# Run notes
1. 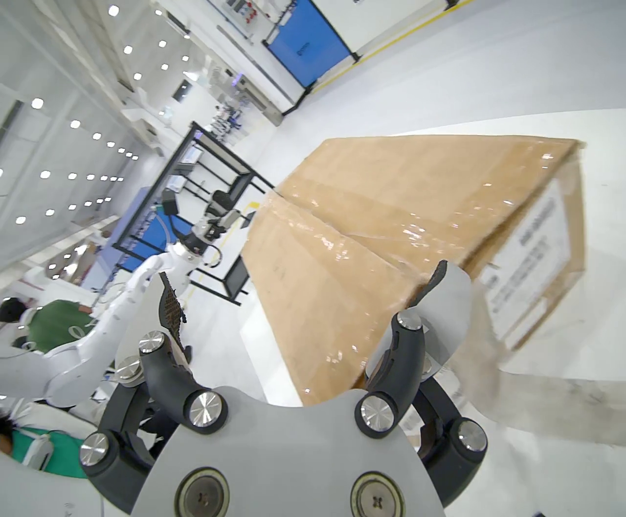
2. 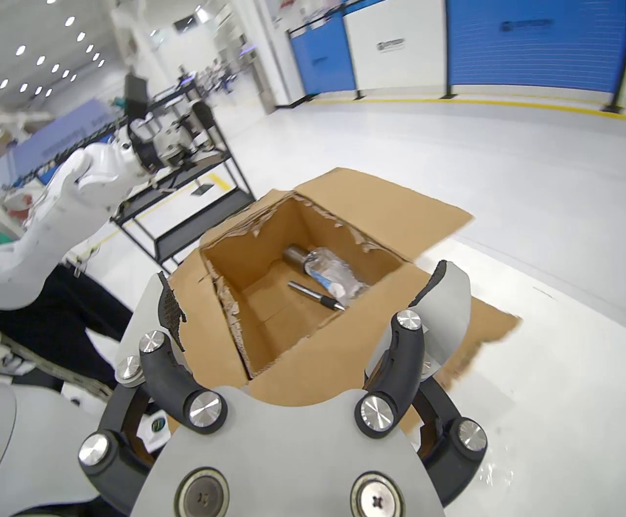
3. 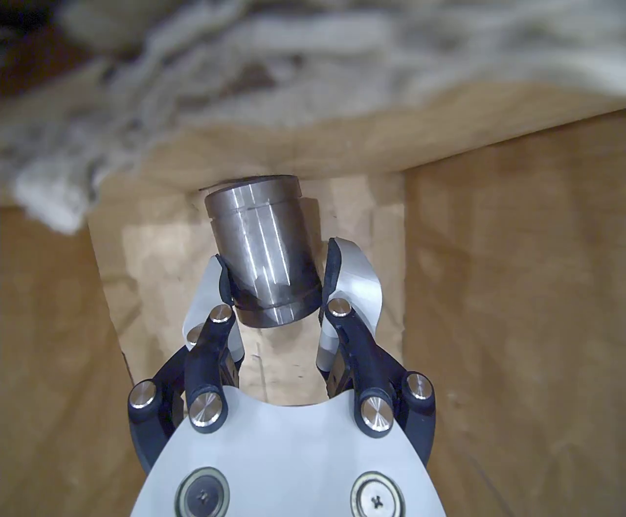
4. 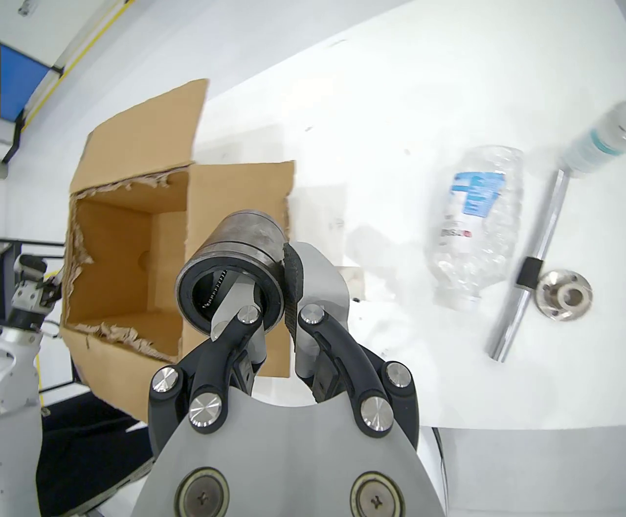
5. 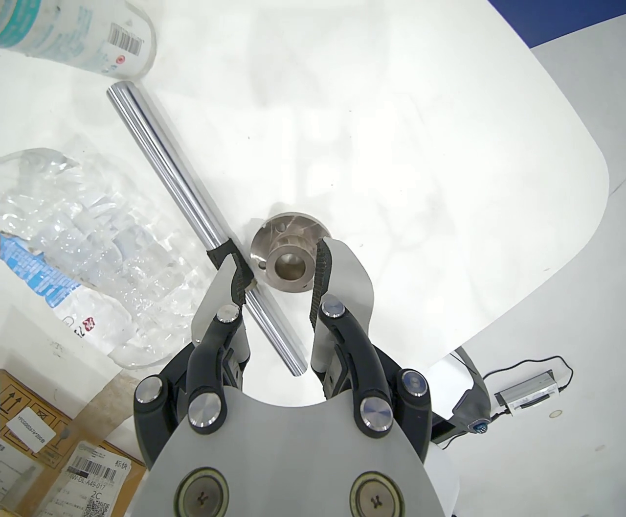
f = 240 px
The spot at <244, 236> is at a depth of 0.16 m.
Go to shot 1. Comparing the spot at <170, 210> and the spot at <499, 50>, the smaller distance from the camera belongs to the spot at <170, 210>.
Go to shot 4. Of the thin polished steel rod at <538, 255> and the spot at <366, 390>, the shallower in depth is the spot at <366, 390>.
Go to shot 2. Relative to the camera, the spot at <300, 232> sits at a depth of 0.57 m.
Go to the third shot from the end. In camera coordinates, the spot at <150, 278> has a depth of 0.17 m.
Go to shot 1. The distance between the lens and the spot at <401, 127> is 1.63 m.
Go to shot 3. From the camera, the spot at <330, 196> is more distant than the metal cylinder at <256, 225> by 0.05 m.
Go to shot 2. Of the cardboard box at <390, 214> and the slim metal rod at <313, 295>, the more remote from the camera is the slim metal rod.
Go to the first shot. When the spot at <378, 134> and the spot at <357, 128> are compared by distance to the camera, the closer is the spot at <378, 134>.
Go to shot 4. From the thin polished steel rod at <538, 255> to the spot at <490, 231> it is 0.07 m.
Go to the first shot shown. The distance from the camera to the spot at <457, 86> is 1.38 m.
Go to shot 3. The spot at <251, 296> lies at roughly 0.11 m from the camera.
